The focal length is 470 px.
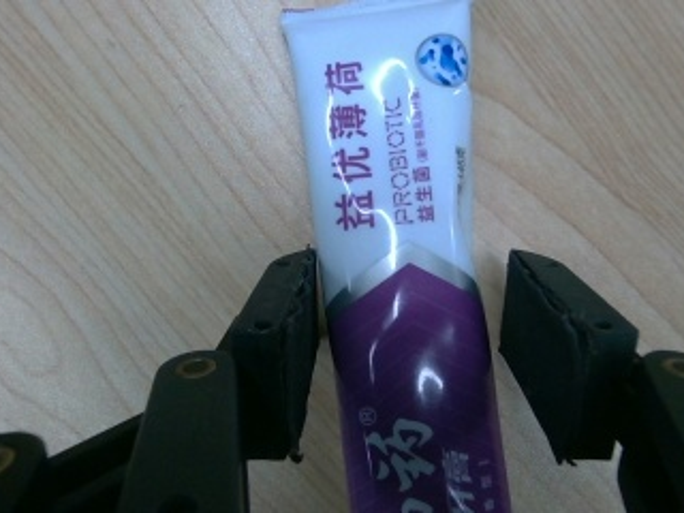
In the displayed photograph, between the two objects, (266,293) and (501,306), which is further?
(501,306)

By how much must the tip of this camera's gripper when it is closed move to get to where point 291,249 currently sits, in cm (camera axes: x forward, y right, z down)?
(0.2, -2.8, -0.8)

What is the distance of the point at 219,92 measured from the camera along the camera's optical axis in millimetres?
117

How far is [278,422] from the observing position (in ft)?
0.234

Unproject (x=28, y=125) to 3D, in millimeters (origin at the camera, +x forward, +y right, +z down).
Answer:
(118, -76, -32)

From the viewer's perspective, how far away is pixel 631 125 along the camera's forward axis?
0.368 feet

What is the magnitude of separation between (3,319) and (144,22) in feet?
0.261

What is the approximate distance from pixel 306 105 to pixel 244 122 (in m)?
0.021

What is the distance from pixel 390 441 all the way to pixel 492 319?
34 millimetres

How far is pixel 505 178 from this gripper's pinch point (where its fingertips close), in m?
0.035

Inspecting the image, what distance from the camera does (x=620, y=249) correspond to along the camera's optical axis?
0.111 meters

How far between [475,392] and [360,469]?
1.07 inches

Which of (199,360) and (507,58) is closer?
(199,360)

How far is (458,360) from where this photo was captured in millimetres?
91

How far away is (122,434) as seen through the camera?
6.5 cm

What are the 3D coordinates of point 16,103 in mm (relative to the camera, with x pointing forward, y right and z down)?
(118, -79, -37)

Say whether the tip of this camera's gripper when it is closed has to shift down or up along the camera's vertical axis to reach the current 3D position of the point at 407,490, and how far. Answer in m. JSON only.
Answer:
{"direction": "down", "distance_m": 0.038}

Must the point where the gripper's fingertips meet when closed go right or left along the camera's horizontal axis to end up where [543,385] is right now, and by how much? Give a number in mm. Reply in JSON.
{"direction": "right", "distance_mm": 18}

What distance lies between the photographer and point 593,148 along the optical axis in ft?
0.368

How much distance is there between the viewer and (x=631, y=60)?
0.113 m

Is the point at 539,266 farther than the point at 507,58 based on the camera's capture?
No

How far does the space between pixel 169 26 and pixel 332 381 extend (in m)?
0.096

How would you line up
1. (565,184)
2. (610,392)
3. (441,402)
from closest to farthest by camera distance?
(610,392), (441,402), (565,184)

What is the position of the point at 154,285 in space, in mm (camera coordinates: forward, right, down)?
(114, -44, 7)

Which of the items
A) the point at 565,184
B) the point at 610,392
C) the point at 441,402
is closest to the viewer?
the point at 610,392

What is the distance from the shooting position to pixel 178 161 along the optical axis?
11.6 centimetres

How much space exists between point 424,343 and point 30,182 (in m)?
0.101
